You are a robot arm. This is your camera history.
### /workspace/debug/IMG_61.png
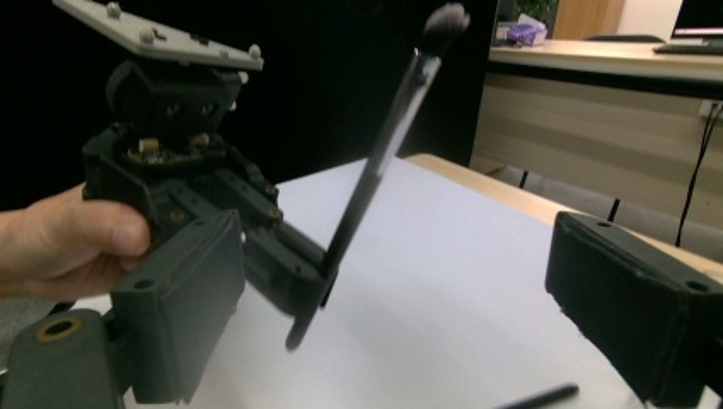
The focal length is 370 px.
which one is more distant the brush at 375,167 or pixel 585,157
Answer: pixel 585,157
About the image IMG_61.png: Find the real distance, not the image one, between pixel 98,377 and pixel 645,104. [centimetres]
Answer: 155.6
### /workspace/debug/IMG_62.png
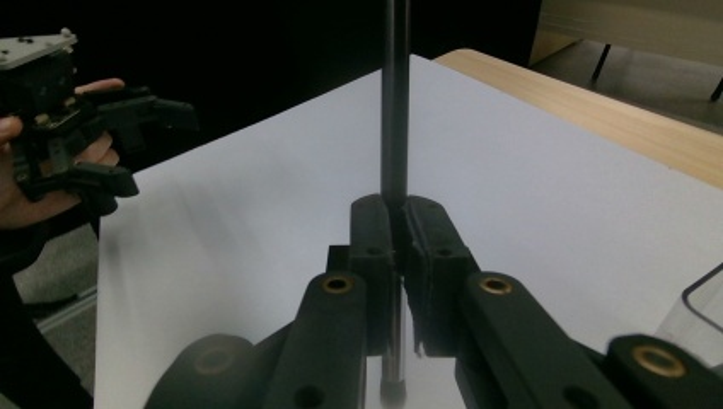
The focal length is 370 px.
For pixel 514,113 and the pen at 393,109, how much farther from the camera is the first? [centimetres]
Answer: 33.8
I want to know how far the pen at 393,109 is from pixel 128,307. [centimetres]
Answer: 34.4
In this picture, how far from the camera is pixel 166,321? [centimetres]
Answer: 31.1
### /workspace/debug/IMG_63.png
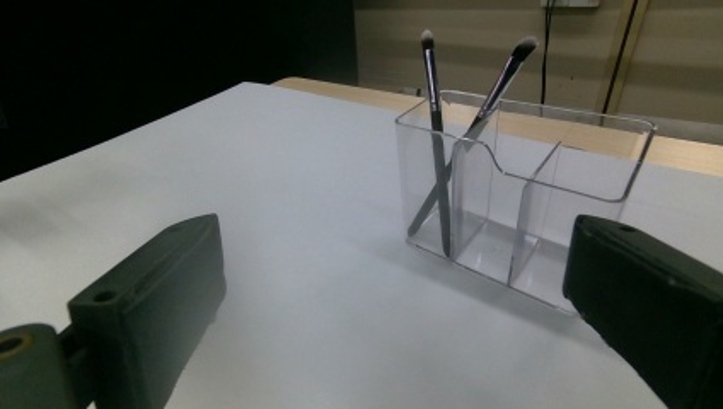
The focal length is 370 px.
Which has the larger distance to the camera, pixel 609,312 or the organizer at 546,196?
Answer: organizer at 546,196
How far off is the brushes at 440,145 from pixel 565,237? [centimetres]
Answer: 8.3
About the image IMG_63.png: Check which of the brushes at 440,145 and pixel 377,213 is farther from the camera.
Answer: pixel 377,213
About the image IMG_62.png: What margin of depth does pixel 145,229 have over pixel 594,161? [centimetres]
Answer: 5.9
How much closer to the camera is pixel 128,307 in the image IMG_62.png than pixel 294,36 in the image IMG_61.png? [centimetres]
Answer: 84.7
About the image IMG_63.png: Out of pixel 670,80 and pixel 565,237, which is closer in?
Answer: pixel 565,237
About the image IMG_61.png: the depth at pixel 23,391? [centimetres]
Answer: 4.7
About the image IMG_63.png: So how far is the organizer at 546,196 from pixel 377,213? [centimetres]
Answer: 15.4
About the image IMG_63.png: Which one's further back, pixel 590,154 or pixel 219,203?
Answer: pixel 219,203
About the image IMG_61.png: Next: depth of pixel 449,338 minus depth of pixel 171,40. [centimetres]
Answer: 14.4
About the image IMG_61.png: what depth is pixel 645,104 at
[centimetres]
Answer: 121.2
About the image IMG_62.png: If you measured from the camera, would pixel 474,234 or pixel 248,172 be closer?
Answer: pixel 474,234
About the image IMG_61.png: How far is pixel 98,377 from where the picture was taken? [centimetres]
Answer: 4.9
